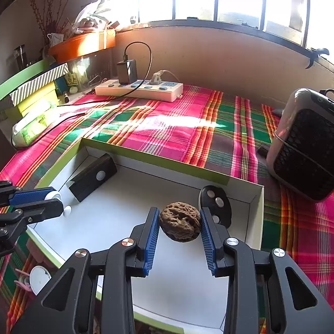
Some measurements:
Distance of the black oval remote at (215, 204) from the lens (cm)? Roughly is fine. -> 14 centimeters
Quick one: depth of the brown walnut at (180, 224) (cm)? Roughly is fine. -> 10 centimeters
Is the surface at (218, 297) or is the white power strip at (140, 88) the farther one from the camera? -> the white power strip at (140, 88)
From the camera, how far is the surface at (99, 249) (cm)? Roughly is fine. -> 13 centimeters
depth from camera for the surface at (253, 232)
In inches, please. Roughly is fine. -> 5 inches
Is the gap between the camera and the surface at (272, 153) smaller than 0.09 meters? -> no
